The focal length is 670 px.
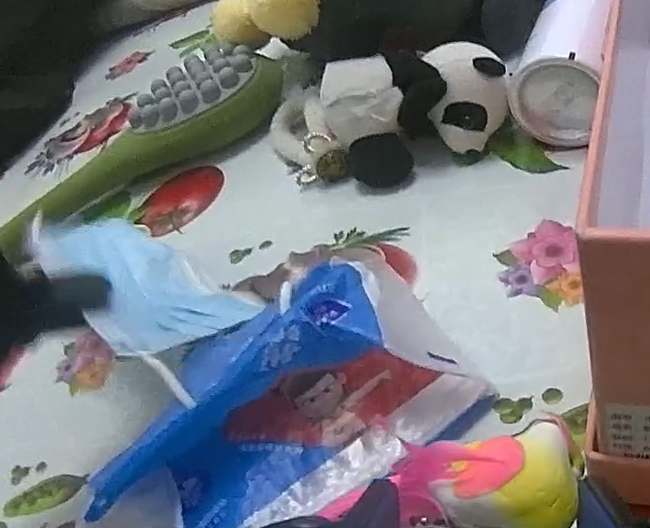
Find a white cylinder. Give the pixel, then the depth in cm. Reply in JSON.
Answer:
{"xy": [562, 45], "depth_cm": 31.5}

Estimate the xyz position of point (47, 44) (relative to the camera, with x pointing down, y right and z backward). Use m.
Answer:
(-0.239, -0.311, -0.648)

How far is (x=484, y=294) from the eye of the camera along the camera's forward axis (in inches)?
11.16

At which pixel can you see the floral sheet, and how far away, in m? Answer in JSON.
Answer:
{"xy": [519, 223], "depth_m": 0.309}

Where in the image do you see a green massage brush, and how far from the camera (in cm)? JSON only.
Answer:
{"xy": [162, 134], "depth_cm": 44.2}

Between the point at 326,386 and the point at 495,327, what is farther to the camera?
the point at 495,327

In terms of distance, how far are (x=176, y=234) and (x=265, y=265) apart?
0.085m

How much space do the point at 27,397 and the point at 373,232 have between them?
0.721 feet

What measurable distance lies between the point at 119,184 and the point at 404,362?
1.007 feet

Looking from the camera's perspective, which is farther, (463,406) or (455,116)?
(455,116)

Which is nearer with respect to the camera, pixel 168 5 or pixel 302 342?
pixel 302 342

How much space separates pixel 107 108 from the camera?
0.595 m

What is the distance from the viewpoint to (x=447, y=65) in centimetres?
33.7

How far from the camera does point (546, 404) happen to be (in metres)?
0.232

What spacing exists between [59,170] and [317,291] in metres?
0.404

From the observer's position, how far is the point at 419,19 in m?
0.389

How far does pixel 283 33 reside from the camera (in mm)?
388

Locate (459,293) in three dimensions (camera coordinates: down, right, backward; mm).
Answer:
(13, 60, -289)

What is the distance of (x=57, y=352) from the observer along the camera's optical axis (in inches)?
14.50

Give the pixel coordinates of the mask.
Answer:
(153, 293)

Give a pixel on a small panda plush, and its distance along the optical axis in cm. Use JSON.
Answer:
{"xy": [438, 115], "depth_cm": 34.8}

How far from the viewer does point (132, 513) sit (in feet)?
0.729
